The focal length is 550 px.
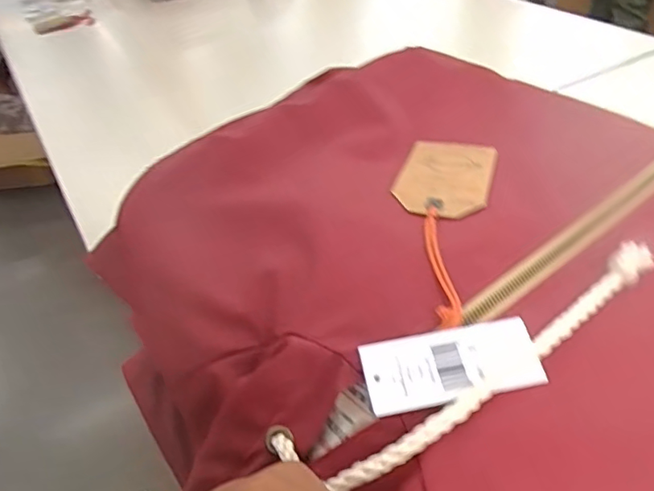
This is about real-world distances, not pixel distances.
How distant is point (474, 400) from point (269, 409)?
10.2cm

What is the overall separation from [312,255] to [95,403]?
2.132m

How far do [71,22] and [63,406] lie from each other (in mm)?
1443

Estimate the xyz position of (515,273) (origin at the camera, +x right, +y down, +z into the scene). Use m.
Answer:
(0.103, 0.015, 0.303)

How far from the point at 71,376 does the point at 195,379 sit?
2.089m

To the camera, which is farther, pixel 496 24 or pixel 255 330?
pixel 496 24

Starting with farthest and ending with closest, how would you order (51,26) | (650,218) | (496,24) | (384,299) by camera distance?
(496,24)
(51,26)
(650,218)
(384,299)

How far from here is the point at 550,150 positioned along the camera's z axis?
0.396 metres

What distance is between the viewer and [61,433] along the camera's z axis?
7.064 ft

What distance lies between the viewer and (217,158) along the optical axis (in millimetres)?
410

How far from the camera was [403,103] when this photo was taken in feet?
1.461

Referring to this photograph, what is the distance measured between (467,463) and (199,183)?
26.2 cm

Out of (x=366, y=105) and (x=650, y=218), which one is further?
(x=366, y=105)

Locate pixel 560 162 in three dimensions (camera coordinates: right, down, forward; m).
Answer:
(0.161, -0.057, 0.381)

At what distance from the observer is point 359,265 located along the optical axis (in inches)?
12.20

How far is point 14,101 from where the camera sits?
2.318m

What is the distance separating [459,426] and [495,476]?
0.080ft

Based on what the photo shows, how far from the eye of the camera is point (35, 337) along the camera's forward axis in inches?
83.49

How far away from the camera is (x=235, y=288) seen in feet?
1.069

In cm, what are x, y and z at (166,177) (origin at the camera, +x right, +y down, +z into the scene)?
(-12.0, -5.1, 41.2)

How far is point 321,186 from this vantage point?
1.191 ft

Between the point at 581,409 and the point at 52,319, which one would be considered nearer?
the point at 581,409

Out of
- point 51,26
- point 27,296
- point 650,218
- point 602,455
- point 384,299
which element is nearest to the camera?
point 602,455
